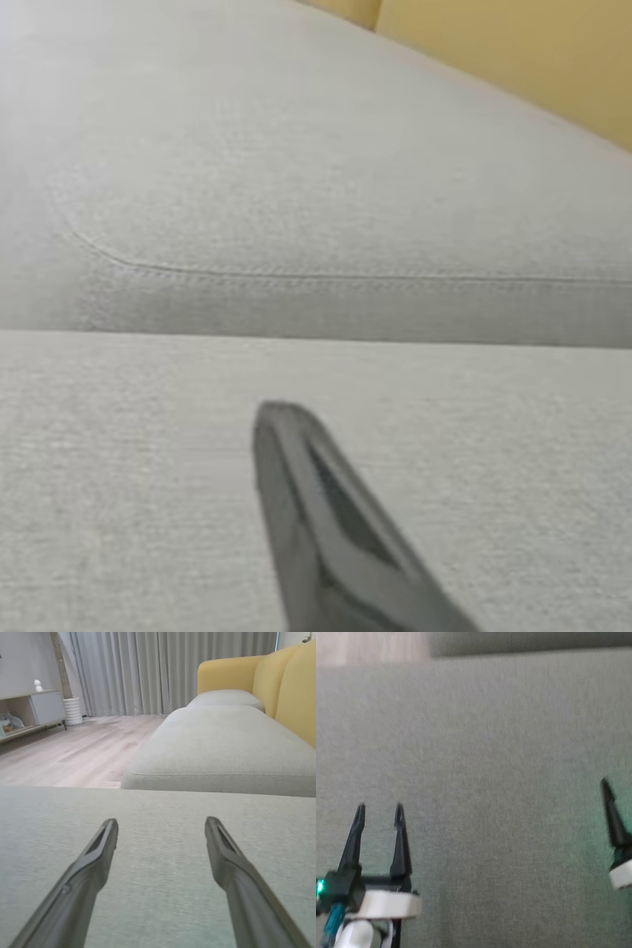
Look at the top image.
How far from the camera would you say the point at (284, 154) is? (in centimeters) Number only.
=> 69.9
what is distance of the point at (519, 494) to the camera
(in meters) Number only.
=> 0.322
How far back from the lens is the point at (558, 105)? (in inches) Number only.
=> 46.4
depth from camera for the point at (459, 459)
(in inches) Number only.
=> 13.2
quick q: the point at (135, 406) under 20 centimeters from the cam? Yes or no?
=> no
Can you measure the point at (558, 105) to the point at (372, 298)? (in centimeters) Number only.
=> 64.2
